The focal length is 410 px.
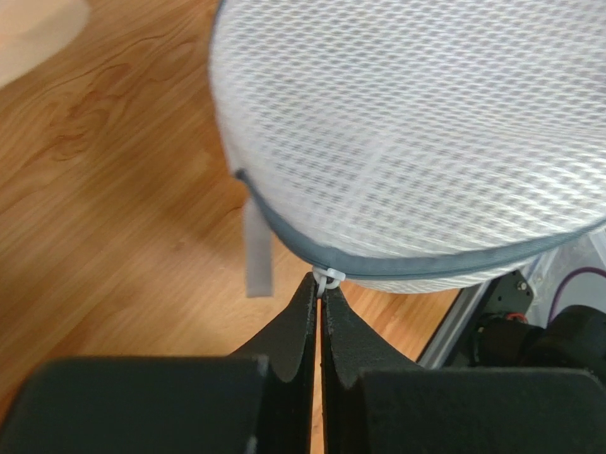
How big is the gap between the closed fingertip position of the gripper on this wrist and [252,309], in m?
0.203

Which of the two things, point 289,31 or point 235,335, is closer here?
point 289,31

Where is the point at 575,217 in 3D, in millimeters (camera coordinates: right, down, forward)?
(80, -3, 116)

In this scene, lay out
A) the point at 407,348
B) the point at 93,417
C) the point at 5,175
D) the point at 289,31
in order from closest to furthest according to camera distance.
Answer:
the point at 93,417, the point at 289,31, the point at 5,175, the point at 407,348

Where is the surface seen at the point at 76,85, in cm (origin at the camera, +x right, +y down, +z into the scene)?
(-15.2, -9.5, 28.1)

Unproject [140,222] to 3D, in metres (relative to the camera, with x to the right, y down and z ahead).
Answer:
(-0.116, -0.003, 0.300)

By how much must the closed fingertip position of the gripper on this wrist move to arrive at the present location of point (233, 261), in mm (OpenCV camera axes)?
(-61, 7, 184)

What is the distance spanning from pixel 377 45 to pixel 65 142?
0.226m

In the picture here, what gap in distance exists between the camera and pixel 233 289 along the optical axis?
33.3 centimetres

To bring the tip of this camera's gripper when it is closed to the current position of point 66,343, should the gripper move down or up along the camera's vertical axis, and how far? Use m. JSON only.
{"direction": "down", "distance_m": 0.058}

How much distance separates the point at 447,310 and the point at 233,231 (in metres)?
0.262

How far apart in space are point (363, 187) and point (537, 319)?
507mm

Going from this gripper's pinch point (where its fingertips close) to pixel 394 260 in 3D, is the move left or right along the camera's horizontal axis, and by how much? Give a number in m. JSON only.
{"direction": "right", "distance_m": 0.021}

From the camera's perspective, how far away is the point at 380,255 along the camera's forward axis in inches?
4.77

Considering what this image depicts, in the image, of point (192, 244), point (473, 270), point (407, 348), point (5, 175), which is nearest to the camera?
point (473, 270)

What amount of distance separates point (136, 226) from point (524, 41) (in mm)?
261

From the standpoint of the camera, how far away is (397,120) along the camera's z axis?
0.134 m

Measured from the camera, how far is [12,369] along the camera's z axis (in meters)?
0.264

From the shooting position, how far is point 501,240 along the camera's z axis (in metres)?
0.116

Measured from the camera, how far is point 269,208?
134mm

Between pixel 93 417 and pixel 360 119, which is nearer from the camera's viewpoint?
pixel 93 417

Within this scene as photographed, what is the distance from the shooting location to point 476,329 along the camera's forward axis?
0.455 meters

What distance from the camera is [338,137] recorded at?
13.4 cm

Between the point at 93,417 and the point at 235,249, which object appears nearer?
the point at 93,417

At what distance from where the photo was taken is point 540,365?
360 mm

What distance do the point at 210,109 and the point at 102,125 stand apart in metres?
0.078

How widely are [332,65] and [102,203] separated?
21.0 cm
